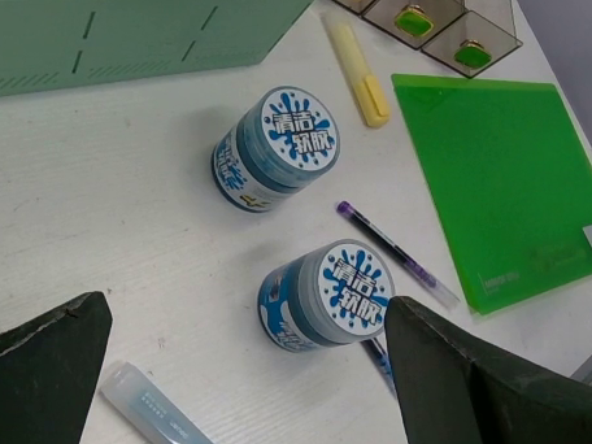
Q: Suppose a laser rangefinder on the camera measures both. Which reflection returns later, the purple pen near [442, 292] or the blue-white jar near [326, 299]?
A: the purple pen
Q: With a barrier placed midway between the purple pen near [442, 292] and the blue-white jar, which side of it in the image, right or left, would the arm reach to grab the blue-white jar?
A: left
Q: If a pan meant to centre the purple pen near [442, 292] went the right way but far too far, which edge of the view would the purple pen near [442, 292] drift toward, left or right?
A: left
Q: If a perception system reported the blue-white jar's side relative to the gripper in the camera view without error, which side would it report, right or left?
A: right
